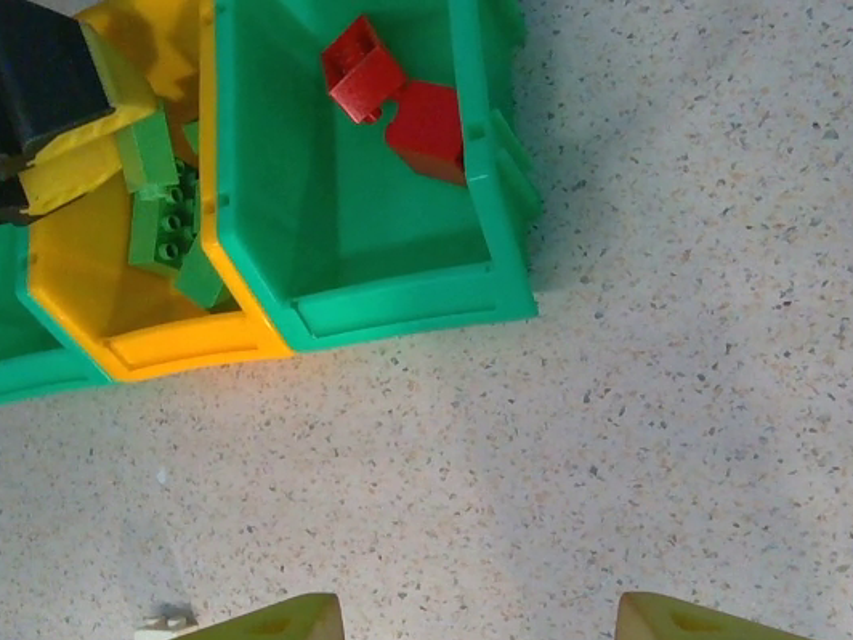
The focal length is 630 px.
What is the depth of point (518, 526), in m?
0.281
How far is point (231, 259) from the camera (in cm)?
26.5
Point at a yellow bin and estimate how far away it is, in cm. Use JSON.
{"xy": [140, 329], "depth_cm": 32.1}
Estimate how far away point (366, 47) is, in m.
0.296
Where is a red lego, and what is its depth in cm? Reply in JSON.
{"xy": [364, 76], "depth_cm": 27.3}
